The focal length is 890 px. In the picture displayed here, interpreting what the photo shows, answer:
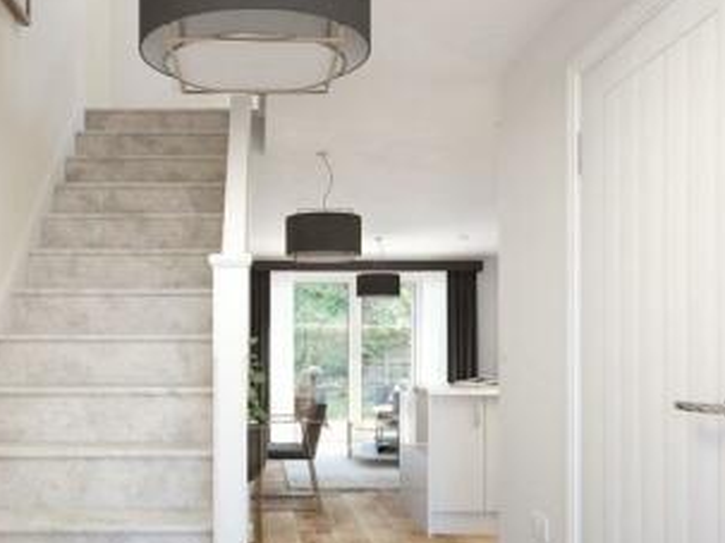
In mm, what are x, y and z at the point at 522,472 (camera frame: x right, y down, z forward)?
(628, 804, 3583)

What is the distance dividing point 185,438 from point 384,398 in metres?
8.61

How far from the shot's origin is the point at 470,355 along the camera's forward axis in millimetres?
11416

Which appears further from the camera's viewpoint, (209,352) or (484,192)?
(484,192)

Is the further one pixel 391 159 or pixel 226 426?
pixel 391 159

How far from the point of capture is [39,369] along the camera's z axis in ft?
10.7

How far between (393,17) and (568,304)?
4.13ft

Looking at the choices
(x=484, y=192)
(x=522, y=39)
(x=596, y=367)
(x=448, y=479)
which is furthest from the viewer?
(x=484, y=192)

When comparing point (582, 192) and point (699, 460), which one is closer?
point (699, 460)

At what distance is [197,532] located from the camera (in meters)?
2.51

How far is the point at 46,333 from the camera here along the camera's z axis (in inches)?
137

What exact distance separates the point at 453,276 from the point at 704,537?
374 inches

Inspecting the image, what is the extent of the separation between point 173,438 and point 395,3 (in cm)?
174

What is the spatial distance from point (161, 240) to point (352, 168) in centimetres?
255

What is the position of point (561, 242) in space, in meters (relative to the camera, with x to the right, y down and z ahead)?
(0.67, -0.09, 3.20)

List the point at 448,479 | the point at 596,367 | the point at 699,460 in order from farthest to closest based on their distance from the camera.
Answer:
1. the point at 448,479
2. the point at 596,367
3. the point at 699,460

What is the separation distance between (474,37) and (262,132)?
1.74m

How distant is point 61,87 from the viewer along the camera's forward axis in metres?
4.52

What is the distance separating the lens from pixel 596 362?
2857 millimetres

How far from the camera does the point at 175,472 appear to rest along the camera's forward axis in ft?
9.14

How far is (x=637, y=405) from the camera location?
8.36 feet

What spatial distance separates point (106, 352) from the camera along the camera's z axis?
330 cm

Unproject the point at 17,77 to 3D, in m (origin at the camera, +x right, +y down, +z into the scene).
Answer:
(-1.46, -0.82, 3.70)
